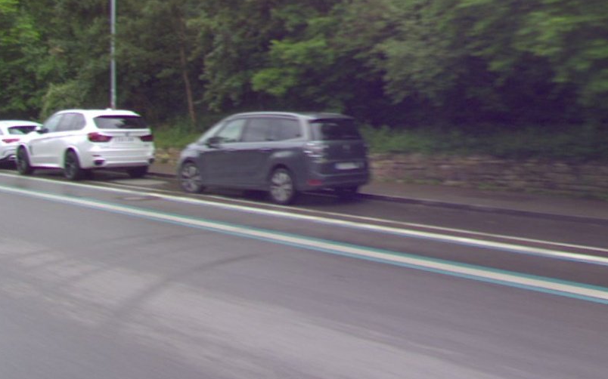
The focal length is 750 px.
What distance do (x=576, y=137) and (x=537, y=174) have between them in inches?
40.3

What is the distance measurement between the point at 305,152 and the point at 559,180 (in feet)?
15.6

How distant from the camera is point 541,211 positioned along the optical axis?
458 inches

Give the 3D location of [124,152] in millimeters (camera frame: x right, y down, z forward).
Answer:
(-4375, -944, 19486)

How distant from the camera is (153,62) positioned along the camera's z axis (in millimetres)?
29551

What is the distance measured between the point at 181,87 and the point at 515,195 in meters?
17.5

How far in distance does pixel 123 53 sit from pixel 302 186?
13633mm

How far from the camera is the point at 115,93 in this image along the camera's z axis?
104 ft

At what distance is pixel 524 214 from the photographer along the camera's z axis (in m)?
11.7

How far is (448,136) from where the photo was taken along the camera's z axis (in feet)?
55.8

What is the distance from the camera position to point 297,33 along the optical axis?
864 inches

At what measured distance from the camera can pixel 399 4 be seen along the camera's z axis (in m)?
16.8

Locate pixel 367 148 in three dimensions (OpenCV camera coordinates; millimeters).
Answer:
(1213, -752, 14139)

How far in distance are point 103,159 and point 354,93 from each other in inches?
251

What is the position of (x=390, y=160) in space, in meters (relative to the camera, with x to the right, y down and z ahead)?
(2.00, -0.64, 17.22)

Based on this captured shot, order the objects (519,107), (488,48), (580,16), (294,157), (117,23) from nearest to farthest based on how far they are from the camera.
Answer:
(580,16) < (294,157) < (488,48) < (519,107) < (117,23)

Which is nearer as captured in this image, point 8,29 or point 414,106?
point 414,106

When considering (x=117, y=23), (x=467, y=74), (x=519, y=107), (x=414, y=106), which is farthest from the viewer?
(x=117, y=23)

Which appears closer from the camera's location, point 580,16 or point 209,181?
point 580,16

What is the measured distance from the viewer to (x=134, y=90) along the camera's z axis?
29468 millimetres

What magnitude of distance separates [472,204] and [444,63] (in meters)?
3.41

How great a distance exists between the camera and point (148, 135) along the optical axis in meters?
20.0

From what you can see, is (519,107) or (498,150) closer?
(498,150)
